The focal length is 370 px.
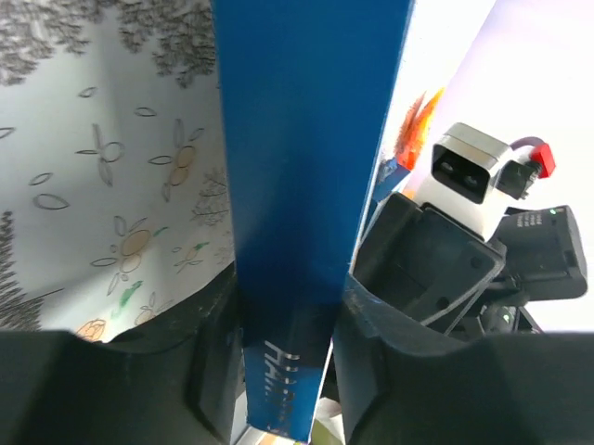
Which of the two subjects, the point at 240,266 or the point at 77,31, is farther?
the point at 240,266

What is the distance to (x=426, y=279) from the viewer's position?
0.824 feet

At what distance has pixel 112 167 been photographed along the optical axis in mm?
107

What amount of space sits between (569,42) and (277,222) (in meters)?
0.685

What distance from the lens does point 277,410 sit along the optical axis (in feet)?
0.543

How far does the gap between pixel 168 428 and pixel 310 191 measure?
0.179 ft

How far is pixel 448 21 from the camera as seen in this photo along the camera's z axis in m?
0.364

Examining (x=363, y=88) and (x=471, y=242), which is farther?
(x=471, y=242)

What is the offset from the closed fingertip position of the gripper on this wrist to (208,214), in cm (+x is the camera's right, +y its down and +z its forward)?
(-3.6, -2.3, 1.9)

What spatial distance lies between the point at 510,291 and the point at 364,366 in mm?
280

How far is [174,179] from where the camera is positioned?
5.27 inches

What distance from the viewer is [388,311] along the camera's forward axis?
3.66 inches

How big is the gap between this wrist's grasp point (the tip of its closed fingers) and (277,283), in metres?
0.041

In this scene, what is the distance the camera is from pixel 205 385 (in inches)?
3.02

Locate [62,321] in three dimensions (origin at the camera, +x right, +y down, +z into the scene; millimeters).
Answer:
(-78, 33, 123)

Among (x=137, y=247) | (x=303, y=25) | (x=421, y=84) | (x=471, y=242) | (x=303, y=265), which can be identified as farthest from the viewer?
(x=421, y=84)

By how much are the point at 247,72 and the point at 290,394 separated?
132 mm

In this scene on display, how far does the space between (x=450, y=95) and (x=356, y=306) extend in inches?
25.34

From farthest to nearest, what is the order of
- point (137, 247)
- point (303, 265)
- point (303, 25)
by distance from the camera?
point (137, 247)
point (303, 265)
point (303, 25)

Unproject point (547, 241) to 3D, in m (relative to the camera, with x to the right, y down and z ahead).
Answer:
(0.193, 0.012, 0.270)

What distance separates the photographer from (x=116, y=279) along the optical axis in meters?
0.136

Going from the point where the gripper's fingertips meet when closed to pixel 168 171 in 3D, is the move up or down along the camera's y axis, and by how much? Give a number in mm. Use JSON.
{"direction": "up", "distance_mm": 37}

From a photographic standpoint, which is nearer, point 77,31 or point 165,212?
point 77,31

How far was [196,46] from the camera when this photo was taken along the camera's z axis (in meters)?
0.109

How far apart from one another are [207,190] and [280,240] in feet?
0.233

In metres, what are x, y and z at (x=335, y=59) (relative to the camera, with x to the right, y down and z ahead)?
(0.008, -0.029, 0.063)

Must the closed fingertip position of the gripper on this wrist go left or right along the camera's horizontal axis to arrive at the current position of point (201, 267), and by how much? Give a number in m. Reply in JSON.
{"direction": "left", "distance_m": 0.045}
